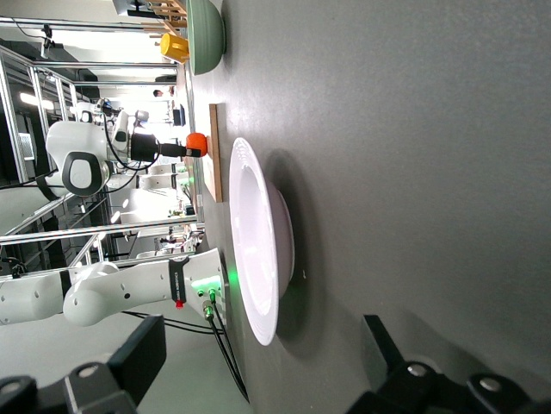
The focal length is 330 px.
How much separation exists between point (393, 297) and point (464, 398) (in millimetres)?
79

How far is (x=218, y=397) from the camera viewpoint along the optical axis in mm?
776

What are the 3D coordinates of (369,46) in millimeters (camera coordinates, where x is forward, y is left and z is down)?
(173, -48, -85)

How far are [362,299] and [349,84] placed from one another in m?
0.130

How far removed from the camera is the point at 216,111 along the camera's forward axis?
76.7 cm

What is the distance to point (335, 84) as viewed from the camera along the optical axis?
0.213 m

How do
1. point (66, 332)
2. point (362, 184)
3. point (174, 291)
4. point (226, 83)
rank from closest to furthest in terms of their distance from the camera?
1. point (362, 184)
2. point (226, 83)
3. point (174, 291)
4. point (66, 332)

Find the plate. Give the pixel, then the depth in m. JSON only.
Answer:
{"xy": [258, 251], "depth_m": 0.407}

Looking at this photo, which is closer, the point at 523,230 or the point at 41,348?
the point at 523,230

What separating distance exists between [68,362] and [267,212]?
2.968ft

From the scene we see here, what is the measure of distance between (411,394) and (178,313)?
3.354ft

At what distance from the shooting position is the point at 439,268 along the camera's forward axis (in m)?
0.141

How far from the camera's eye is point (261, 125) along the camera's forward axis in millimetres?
395

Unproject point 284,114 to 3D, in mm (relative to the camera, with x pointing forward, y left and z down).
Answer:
(311, -6, -88)

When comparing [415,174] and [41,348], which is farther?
[41,348]

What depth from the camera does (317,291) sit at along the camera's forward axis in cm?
27.5

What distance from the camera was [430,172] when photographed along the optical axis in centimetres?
14.1

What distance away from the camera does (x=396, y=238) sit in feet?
0.550
